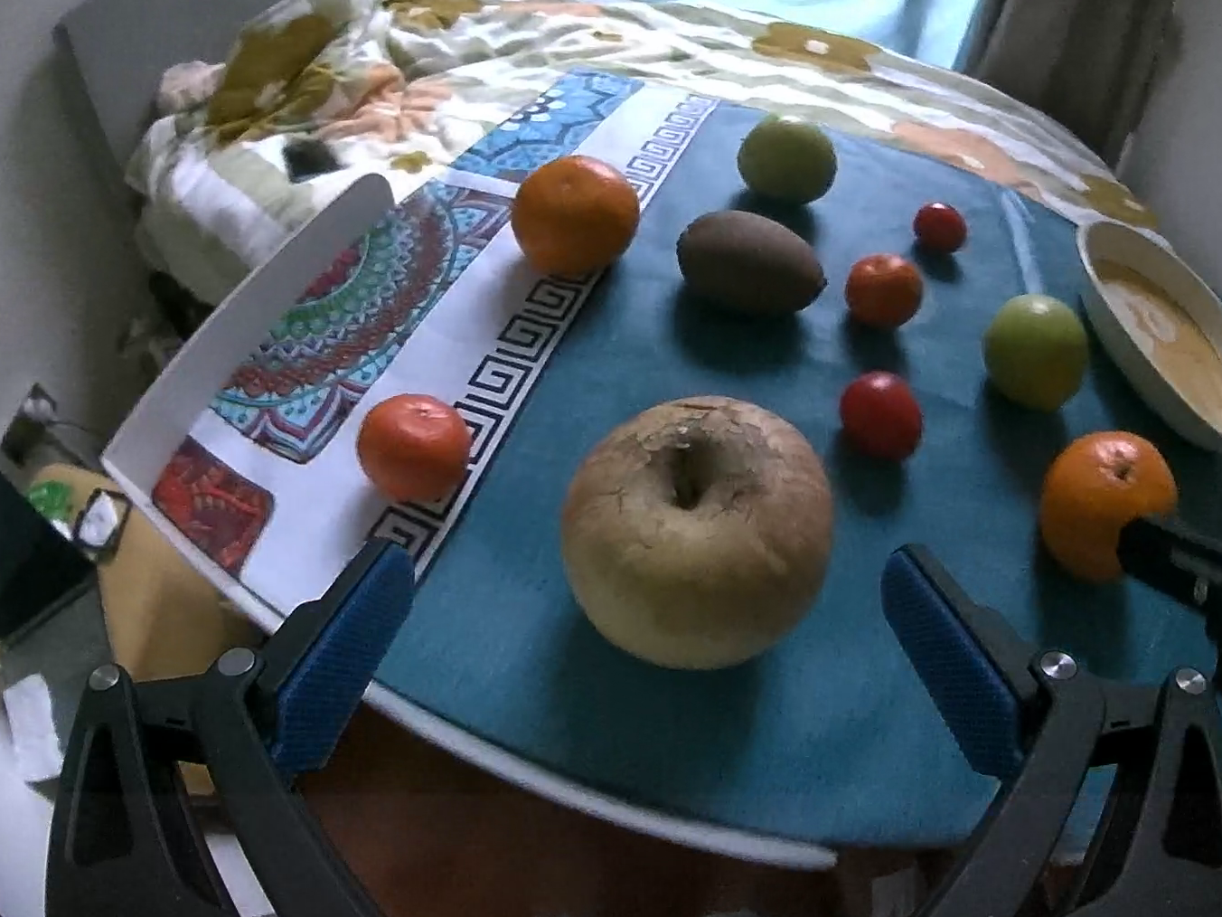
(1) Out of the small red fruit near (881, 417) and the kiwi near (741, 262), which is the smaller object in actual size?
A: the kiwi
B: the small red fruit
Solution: B: the small red fruit
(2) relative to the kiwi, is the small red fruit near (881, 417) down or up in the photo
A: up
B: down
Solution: B: down
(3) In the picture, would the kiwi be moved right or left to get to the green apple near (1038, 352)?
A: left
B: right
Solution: B: right
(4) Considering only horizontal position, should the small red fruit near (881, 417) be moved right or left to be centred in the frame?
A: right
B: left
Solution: B: left
